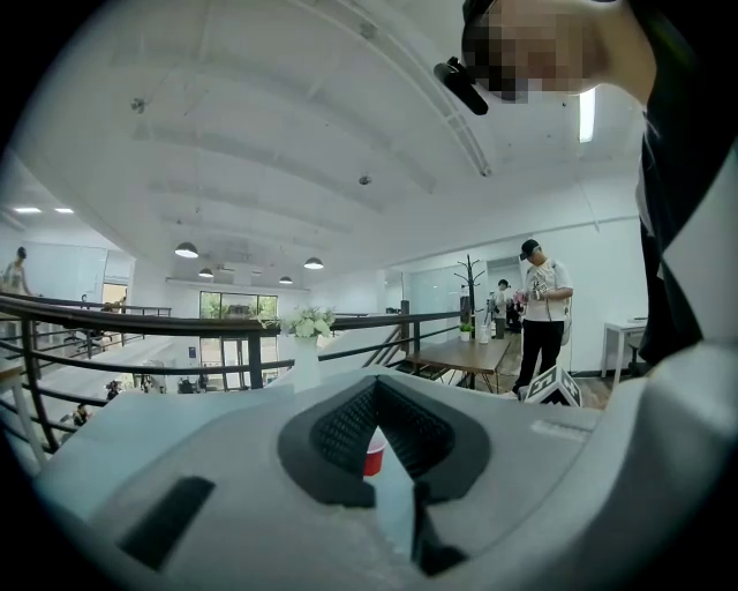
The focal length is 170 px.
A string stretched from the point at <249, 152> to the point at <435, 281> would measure 5.36m.
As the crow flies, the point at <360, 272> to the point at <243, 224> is 3.69m.
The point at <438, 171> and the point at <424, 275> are 3.06m apart.
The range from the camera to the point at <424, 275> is 5.26m.
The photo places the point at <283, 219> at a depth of 4.18m.
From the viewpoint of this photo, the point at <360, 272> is 5.07m away.
